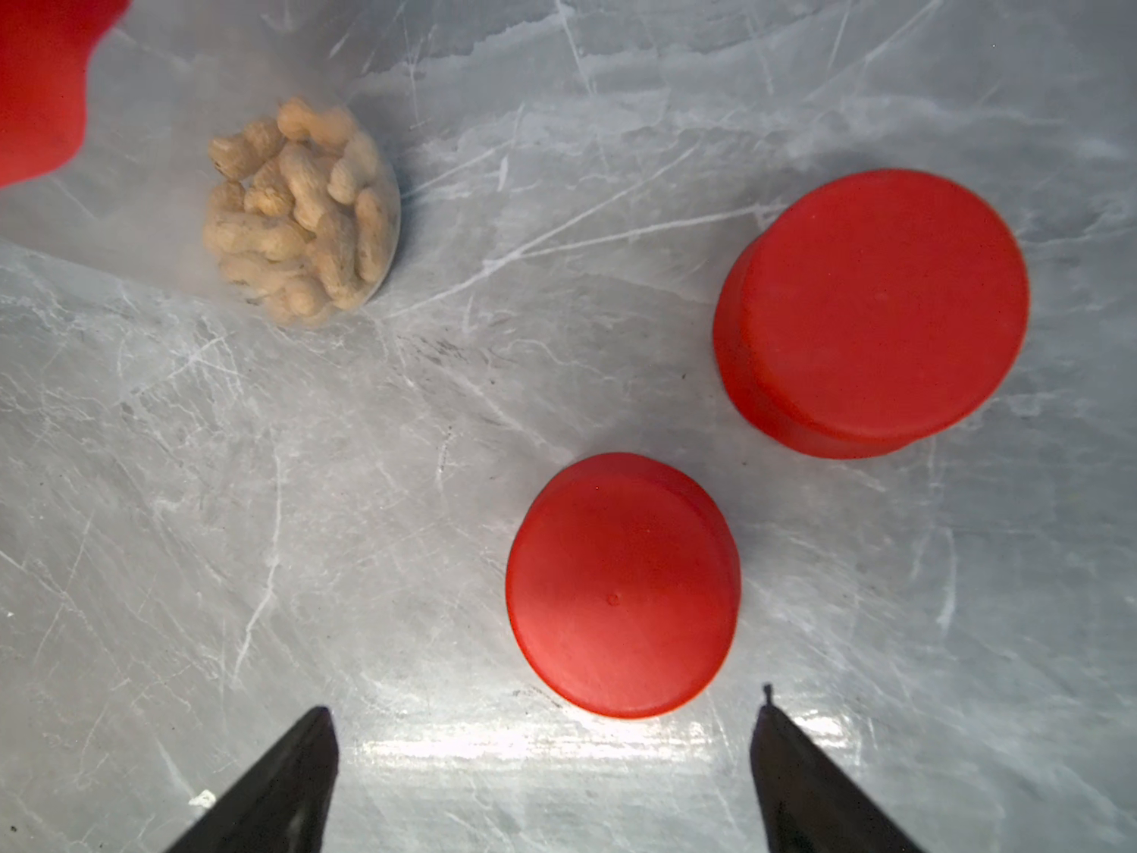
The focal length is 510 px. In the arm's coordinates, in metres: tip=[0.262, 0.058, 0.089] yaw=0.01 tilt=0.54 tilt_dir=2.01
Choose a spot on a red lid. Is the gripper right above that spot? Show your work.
Red lid: at (622, 585)
Where the gripper would land: (589, 644)
Offset right in the picture ≈ 0.009 m
Offset up in the picture ≈ 0.015 m
Picture right, in the arm's axes = (cos(yaw), sin(yaw)) = (cos(0.01), sin(0.01)) = (1.000, 0.010)
Picture up, in the arm's axes = (-sin(yaw), cos(yaw)) = (-0.010, 1.000)
Move = offset right × picture right + offset up × picture up = 0.009 × (1.000, 0.010) + 0.015 × (-0.010, 1.000) = (0.009, 0.015) m
Goal = tip + move = (0.262, 0.058) + (0.009, 0.015) = (0.271, 0.073) m
Distance to move = √(0.009² + 0.015²) = 0.017 m
Lined up (within 0.02 m)? 0.017 < 0.02, so yes
